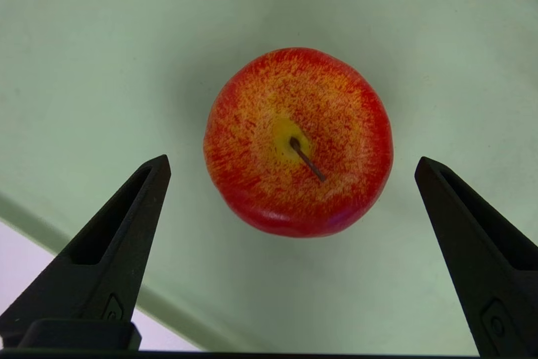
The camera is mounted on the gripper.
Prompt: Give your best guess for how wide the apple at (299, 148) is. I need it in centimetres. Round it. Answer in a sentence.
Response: The width across the apple at (299, 148) works out to 7 cm.

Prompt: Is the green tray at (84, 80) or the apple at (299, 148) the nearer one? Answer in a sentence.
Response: Between the green tray at (84, 80) and the apple at (299, 148), the one more in the foreground is the apple.

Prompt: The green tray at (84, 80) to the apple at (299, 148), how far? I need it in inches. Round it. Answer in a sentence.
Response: The vector from the green tray at (84, 80) to the apple at (299, 148) has a length of 6 in.

